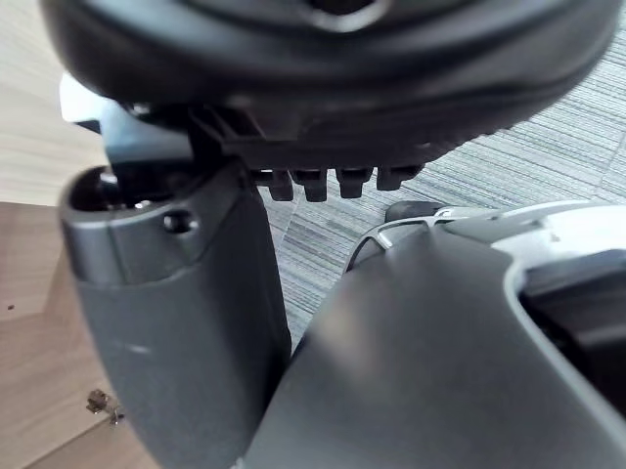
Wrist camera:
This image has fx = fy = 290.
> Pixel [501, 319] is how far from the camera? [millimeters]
Roughly 65 mm.
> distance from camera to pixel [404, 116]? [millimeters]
Roughly 52 mm.
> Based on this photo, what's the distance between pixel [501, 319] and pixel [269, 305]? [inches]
Roughly 2.0 in.
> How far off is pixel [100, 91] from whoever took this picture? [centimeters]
Roughly 4.6 cm.
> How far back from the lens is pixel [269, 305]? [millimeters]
Roughly 67 mm.
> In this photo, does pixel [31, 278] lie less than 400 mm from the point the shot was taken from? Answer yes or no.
No.
